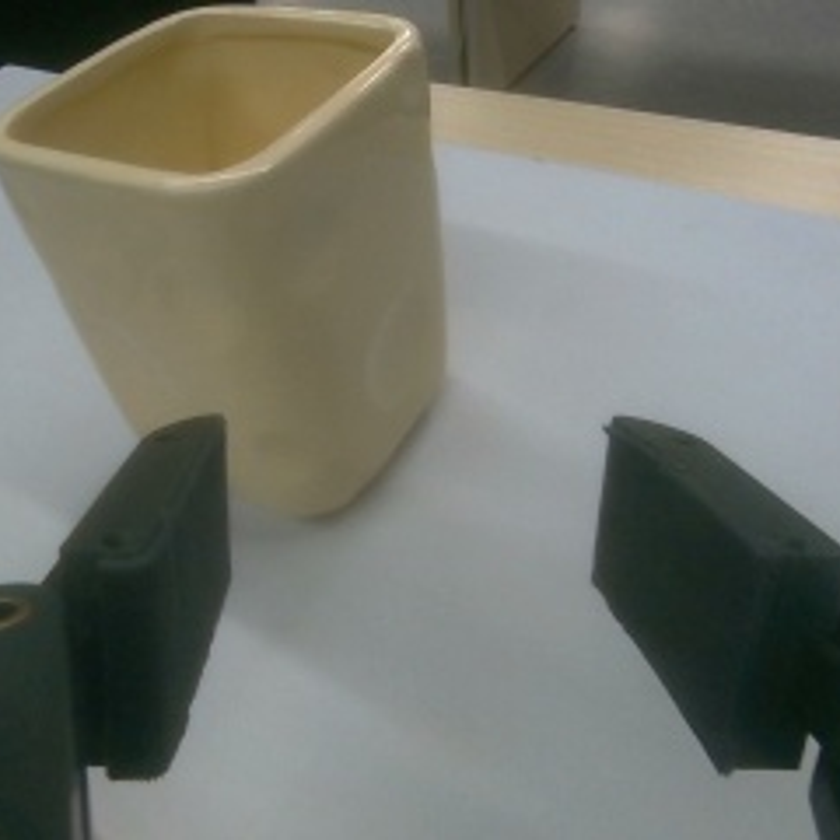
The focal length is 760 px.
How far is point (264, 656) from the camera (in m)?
0.196
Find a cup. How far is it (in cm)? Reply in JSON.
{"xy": [159, 204], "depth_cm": 14.5}
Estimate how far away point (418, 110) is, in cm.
17.7
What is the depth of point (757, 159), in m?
0.352
